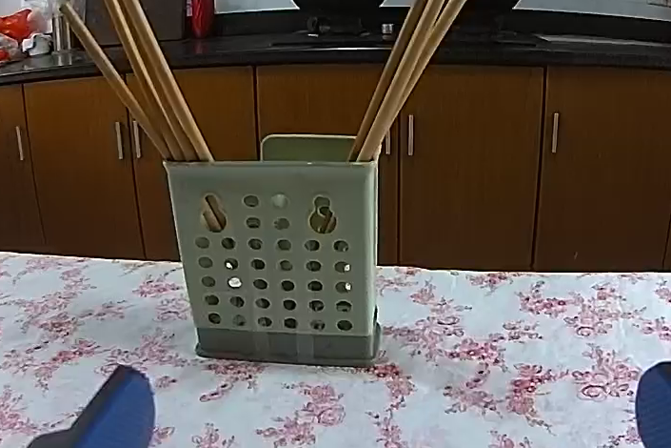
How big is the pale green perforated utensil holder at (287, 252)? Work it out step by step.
Physical span: about 15.2 cm
Edges: (270, 136), (274, 360)
Apparent span = sqrt((274 - 270)^2 + (360 - 136)^2) = 224 px
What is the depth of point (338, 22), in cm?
162.7
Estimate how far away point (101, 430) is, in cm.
8.7
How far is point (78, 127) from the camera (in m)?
1.48
